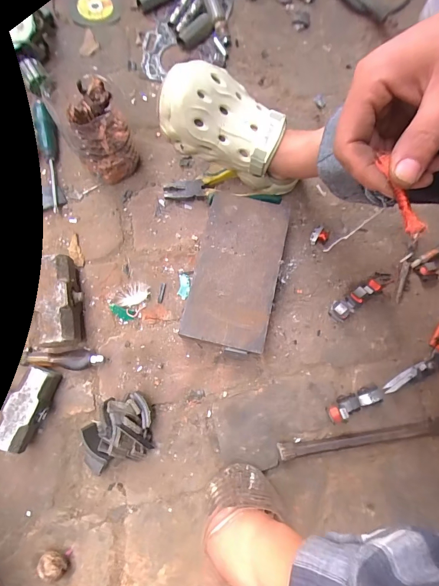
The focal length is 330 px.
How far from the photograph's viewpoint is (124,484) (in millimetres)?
467

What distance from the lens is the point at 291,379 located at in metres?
0.504

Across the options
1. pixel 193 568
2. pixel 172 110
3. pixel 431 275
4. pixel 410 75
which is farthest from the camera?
pixel 431 275

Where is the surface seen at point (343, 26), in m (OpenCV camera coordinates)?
(0.224, -0.483, 0.606)

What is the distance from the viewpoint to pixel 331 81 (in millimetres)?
588

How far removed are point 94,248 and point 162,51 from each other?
358 mm

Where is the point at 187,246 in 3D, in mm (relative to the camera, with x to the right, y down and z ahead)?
(-51, -75, 535)

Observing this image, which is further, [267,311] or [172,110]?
[267,311]

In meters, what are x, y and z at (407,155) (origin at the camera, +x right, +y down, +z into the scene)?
(0.104, -0.076, 0.185)

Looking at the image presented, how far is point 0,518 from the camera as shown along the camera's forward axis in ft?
1.442

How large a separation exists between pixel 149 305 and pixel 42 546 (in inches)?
13.55

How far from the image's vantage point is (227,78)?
1.297ft

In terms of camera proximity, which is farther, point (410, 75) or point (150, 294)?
point (150, 294)

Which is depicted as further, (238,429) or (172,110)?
(238,429)

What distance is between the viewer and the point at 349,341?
518 mm

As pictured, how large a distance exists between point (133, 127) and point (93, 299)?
0.292 m

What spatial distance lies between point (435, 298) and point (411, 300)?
1.61 inches

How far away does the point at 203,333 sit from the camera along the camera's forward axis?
0.451m

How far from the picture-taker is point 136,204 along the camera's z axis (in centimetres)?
54.1

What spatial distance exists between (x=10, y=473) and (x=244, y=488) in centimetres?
31.5

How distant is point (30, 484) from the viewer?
17.81 inches

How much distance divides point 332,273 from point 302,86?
1.100 ft

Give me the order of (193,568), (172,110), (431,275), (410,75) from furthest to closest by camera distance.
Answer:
1. (431,275)
2. (193,568)
3. (172,110)
4. (410,75)
